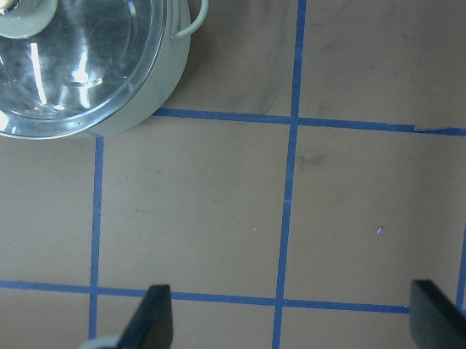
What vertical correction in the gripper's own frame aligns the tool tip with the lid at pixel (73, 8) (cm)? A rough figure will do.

17 centimetres up

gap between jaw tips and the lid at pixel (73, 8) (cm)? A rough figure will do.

about 36 centimetres

